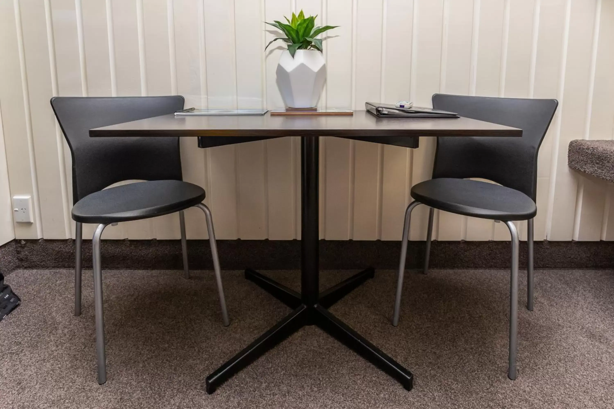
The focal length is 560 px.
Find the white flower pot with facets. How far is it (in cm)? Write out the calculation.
Location: (301, 78)
Edges: (297, 107), (304, 50)
Size in the image = sqrt((304 - 297)^2 + (107 - 50)^2) = 57 px
Real size ≈ 16.1 cm
Depth = focal length * real size / size in the image = 560 * 16.1 / 57 = 158.2 cm
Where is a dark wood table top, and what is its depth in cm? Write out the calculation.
Location: (304, 126)
Edges: (93, 129), (519, 129)
Size in the image = 519 - 93 = 426 px
Real size ≈ 87.7 cm
Depth = focal length * real size / size in the image = 560 * 87.7 / 426 = 115.3 cm
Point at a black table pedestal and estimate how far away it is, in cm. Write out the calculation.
Location: (309, 292)
Edges: (309, 324), (312, 136)
Size in the image = sqrt((312 - 309)^2 + (324 - 136)^2) = 188 px
Real size ≈ 50.4 cm
Depth = focal length * real size / size in the image = 560 * 50.4 / 188 = 150.1 cm
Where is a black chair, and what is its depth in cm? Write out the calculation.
Location: (129, 196)
Edges: (105, 380), (115, 98)
Size in the image = sqrt((115 - 105)^2 + (380 - 98)^2) = 282 px
Real size ≈ 78.3 cm
Depth = focal length * real size / size in the image = 560 * 78.3 / 282 = 155.5 cm
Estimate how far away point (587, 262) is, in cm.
192.3
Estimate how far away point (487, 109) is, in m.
1.63
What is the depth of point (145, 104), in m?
1.63
